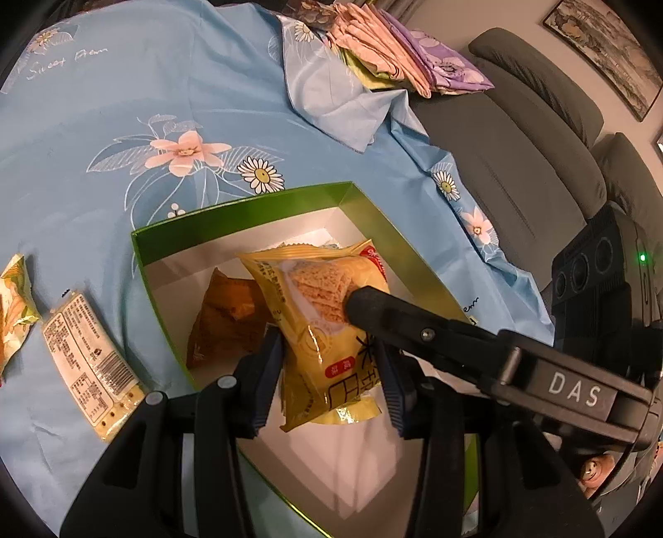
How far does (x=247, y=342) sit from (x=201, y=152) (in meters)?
0.24

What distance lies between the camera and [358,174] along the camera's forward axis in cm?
41.4

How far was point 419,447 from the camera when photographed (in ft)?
0.61

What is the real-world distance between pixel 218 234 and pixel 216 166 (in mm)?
135

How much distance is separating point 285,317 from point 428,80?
0.66m

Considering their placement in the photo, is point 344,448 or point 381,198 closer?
point 344,448

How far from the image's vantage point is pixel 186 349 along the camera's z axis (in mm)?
153

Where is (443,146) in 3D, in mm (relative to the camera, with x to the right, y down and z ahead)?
(272, -305, 525)

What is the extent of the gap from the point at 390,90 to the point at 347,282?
61.1 cm

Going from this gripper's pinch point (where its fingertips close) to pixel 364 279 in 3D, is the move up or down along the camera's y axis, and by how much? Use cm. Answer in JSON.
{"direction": "up", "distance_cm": 3.1}

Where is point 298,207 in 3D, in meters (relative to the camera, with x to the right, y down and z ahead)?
(-0.030, -0.055, 0.215)

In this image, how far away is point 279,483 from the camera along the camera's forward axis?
12.5cm

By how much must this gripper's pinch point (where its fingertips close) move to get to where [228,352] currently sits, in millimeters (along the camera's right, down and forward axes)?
(-65, 17, 16)

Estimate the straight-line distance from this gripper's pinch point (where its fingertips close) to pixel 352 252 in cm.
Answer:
4.6

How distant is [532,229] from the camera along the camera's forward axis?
0.48 meters

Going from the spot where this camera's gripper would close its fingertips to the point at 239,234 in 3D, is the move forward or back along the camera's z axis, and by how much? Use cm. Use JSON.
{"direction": "forward", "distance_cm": 5.8}

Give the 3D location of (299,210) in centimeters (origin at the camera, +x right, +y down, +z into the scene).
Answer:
(-2.9, -5.4, 21.9)

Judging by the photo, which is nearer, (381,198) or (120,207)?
(120,207)

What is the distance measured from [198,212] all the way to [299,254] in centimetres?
7.5

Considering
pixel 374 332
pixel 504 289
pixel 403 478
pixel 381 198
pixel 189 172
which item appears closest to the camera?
pixel 374 332

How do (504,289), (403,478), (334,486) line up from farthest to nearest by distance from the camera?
1. (504,289)
2. (403,478)
3. (334,486)

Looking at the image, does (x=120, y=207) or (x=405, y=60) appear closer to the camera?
(x=120, y=207)

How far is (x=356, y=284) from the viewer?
4.60 inches

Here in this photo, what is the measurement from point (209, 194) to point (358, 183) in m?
0.24

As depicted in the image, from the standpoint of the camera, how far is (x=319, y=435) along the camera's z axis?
16.1 centimetres

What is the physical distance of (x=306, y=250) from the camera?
126 mm

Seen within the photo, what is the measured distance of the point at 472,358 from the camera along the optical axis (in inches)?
2.47
